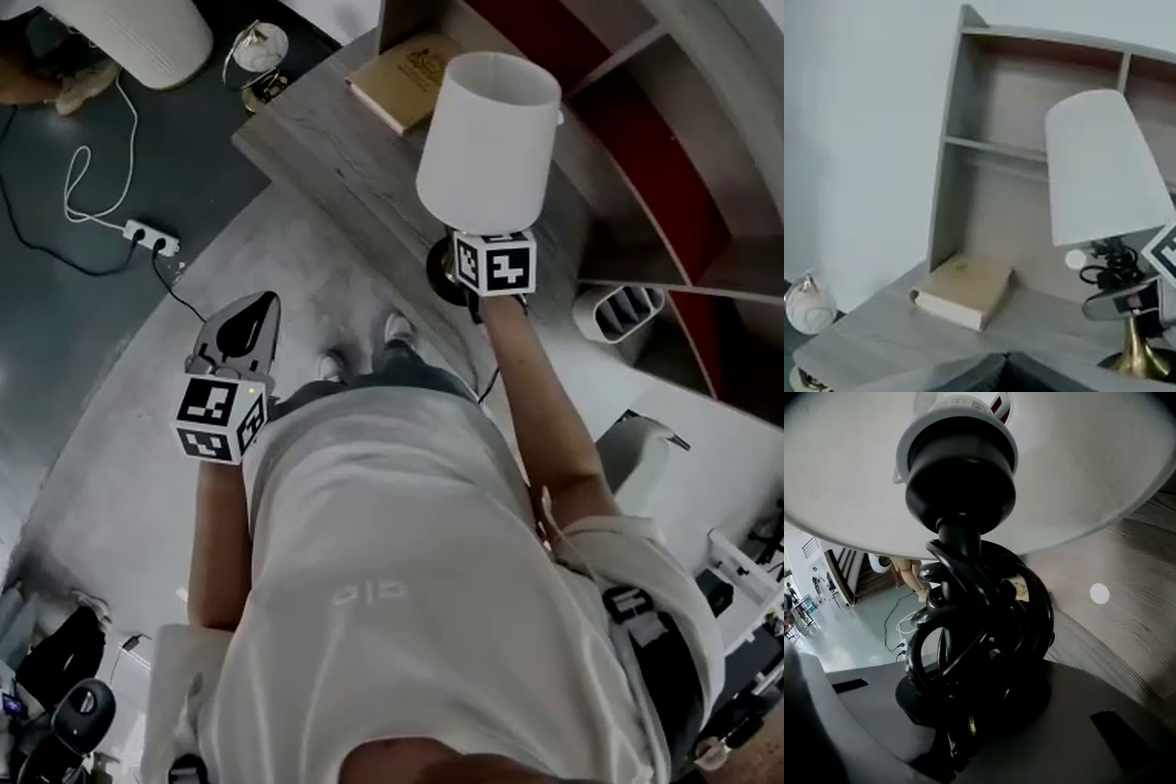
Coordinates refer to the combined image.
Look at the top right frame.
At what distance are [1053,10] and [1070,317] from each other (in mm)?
708

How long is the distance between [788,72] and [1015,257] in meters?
1.008

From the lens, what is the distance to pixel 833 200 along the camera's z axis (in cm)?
89.8

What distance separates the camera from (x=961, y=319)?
0.524m

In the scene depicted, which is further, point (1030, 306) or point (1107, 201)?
point (1030, 306)

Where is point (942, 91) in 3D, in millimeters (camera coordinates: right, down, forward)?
(-96, -267, 700)

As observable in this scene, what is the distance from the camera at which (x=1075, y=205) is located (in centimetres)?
32.0

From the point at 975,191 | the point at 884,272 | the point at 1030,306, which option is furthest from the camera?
the point at 884,272

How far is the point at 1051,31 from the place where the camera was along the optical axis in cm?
58.3

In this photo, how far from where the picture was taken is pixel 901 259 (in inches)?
32.92

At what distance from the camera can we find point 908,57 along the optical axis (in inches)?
28.21

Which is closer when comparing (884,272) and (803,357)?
(803,357)

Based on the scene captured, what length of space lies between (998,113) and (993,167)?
5.11 inches

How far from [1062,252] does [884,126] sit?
1.931 ft

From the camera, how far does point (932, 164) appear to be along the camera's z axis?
0.741 meters

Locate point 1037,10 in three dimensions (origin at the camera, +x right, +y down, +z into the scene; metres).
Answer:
(0.128, -0.430, 0.587)

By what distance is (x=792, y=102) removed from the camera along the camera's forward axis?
902 mm
